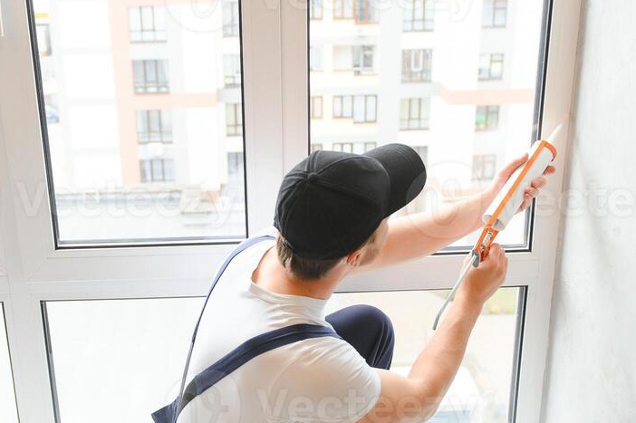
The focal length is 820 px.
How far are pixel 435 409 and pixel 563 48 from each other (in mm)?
765

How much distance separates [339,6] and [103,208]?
25.5 inches

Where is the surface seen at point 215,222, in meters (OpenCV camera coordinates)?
(-0.23, 0.02, 1.78)

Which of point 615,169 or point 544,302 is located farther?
point 544,302

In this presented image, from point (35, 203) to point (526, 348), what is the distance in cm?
113

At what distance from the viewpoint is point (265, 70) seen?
1.66 m

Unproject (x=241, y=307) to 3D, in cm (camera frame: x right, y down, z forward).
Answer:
(-14, 17, 143)

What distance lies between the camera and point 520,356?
6.27 feet

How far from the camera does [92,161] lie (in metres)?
1.69

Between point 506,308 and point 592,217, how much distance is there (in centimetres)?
37

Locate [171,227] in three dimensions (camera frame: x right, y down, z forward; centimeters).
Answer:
(-32, 4, 177)

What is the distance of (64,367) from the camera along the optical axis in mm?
1867

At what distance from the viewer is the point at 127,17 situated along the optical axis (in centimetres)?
162

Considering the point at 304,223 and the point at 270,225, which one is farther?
the point at 270,225

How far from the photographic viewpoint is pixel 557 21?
5.44 ft

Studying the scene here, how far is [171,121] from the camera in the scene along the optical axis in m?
1.70

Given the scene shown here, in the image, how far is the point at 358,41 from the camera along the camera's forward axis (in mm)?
1681

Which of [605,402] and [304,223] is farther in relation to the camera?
[605,402]

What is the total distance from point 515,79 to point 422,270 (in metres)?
0.45

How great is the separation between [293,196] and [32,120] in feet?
2.03

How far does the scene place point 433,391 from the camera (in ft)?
4.69
